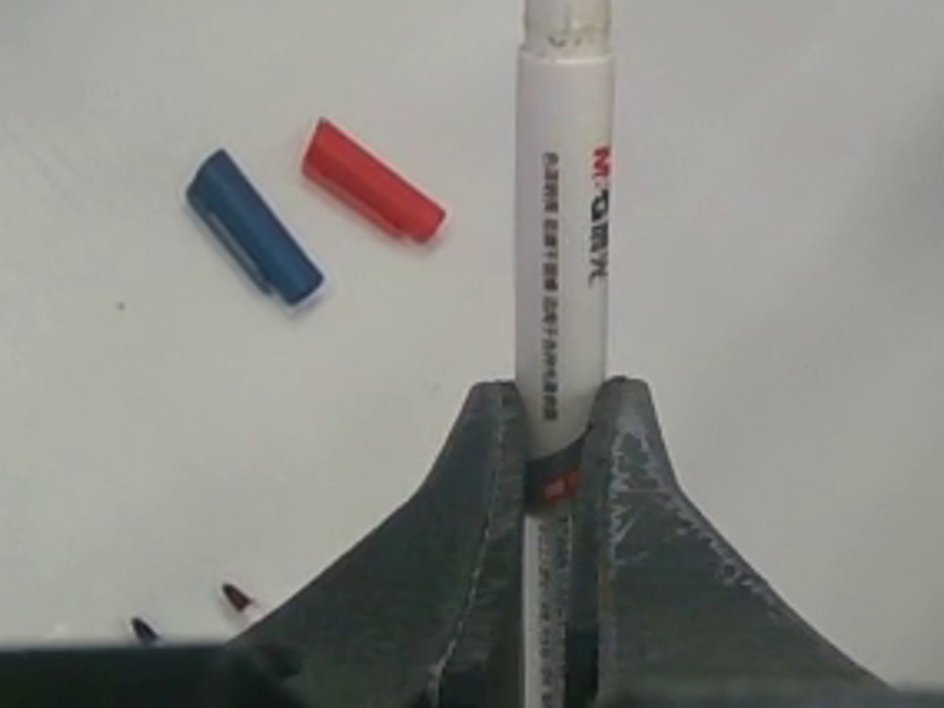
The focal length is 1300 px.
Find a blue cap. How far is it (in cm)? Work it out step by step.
Position in the image: (227, 201)
Opposite edges: (200, 168), (305, 301)
Size in pixels = √((305 - 200)² + (301 - 168)²) = 169 px
Actual size ≈ 4.1 cm
Distance = focal length × actual size / size in pixels = 1300 × 4.1 / 169 = 31.5 cm
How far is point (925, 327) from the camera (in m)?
0.43
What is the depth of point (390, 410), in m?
0.32
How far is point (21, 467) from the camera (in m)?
0.27
